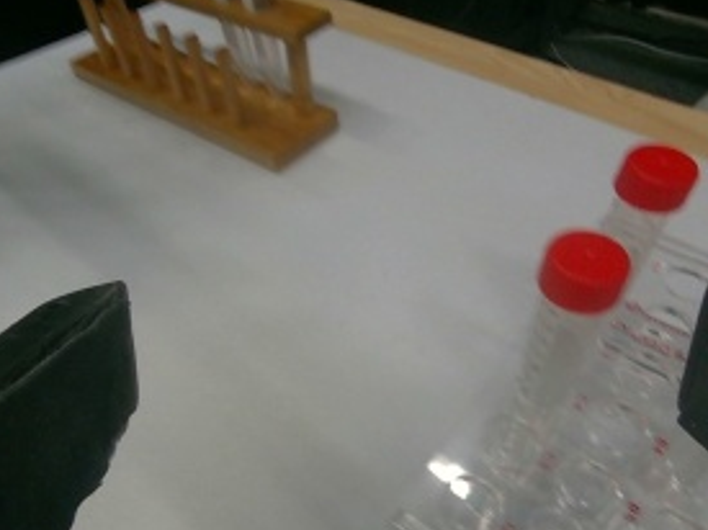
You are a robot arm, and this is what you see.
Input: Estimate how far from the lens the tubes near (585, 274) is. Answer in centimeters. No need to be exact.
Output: Approx. 13 centimeters
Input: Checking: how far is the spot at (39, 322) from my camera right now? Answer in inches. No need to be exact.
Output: Approx. 3 inches
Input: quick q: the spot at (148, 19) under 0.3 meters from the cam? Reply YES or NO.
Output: NO
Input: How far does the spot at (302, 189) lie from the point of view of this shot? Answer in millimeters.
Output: Approx. 364 millimeters
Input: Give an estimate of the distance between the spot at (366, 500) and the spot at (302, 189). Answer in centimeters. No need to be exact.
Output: Approx. 20 centimeters
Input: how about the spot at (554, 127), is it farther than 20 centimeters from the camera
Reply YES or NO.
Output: YES
